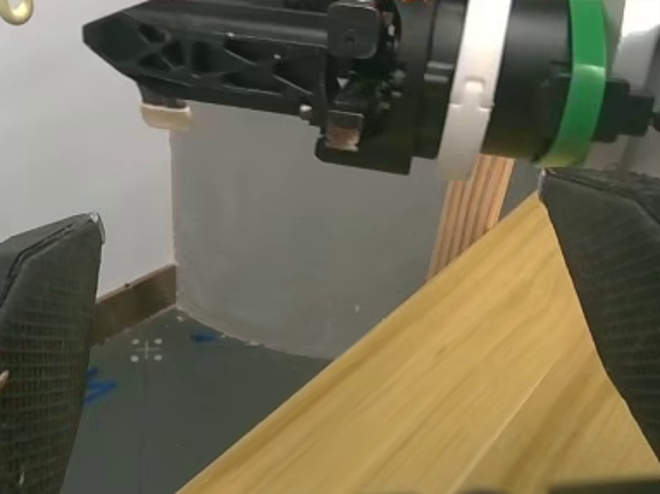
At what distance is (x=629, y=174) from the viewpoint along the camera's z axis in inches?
3.88

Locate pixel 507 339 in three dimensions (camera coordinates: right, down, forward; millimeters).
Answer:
(121, 62, 485)

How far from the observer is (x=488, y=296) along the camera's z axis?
522 mm

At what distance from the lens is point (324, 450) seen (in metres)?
0.383

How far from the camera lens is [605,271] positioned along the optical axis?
0.303ft

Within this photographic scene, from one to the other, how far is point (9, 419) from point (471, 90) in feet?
0.447

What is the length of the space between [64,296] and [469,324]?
427 millimetres

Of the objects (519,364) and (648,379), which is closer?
(648,379)

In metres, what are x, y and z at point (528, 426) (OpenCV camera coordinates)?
(0.116, 0.104, 0.422)

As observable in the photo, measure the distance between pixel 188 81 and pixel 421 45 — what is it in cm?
6.2

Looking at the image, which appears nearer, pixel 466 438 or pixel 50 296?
pixel 50 296

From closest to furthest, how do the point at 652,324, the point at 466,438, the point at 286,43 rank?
the point at 652,324
the point at 286,43
the point at 466,438

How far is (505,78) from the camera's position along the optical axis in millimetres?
173

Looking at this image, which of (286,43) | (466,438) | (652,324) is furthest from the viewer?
(466,438)

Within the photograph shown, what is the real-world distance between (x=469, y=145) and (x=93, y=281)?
4.41 inches

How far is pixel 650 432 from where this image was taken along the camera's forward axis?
85 mm

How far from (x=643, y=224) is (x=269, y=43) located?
0.110 m

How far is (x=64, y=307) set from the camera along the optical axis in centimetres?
8.7

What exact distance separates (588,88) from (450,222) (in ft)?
1.555

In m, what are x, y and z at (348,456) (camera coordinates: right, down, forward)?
(0.009, 0.113, 0.382)

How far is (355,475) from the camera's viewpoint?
1.225ft

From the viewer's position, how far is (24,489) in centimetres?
7.1

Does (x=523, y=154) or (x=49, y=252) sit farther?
(x=523, y=154)
